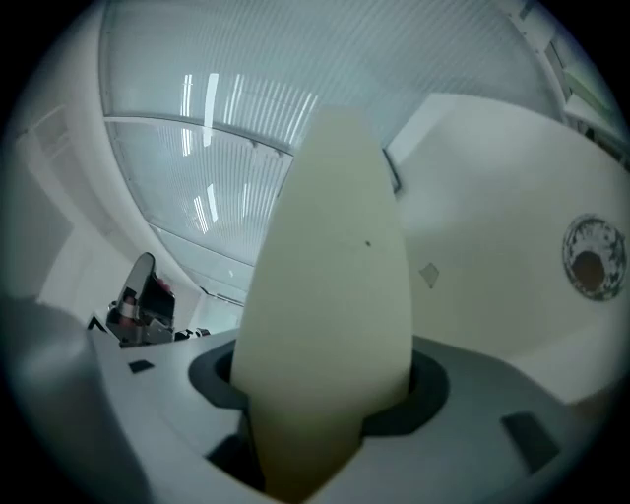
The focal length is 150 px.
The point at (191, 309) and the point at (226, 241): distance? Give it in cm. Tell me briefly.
Around 342.0 centimetres, point to point.
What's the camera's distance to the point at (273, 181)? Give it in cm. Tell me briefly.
61.8 centimetres, roughly.
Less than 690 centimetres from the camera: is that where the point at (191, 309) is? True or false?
true
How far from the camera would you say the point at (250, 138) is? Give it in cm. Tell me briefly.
47.1 centimetres.
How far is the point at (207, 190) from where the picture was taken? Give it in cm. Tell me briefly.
That's 69.5 centimetres.
